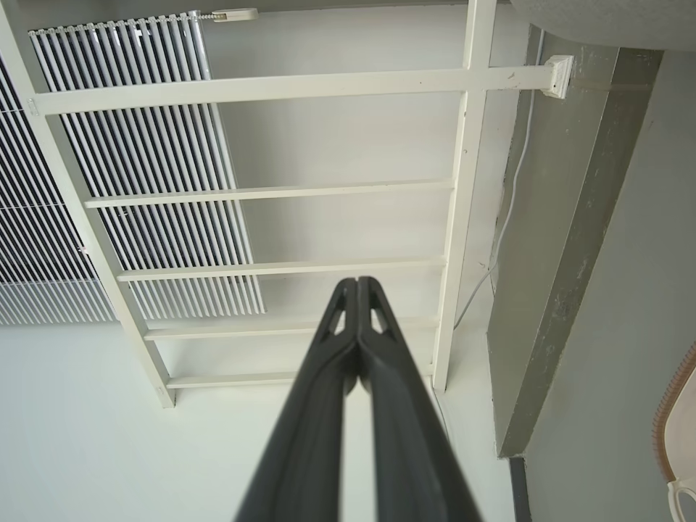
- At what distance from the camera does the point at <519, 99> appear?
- approx. 32.6 inches
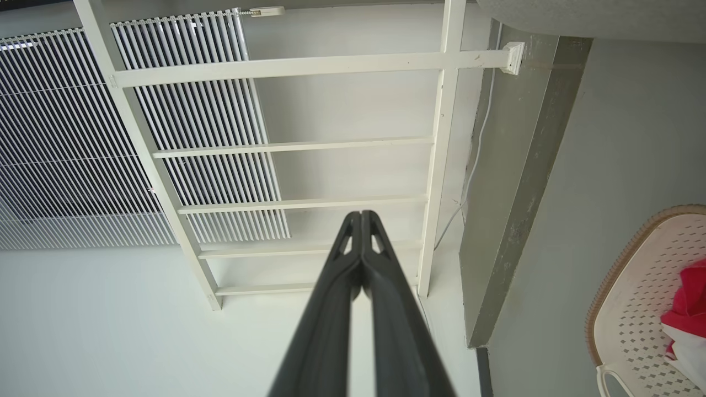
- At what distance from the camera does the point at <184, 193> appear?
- approx. 35.8 inches
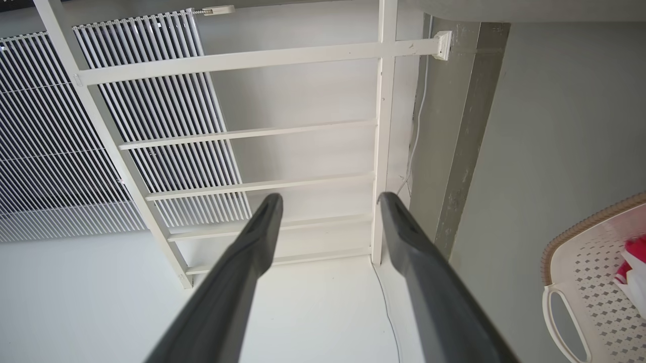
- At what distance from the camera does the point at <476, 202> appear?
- approx. 28.3 inches
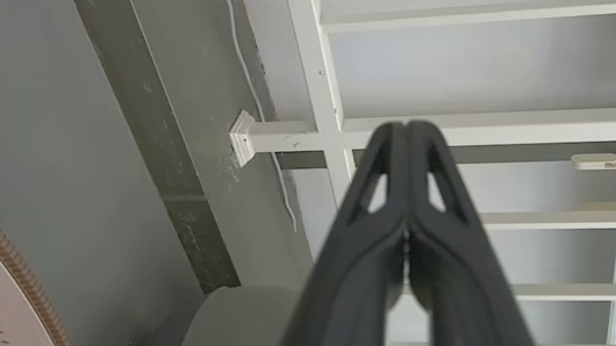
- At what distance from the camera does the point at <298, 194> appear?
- approx. 49.5 inches
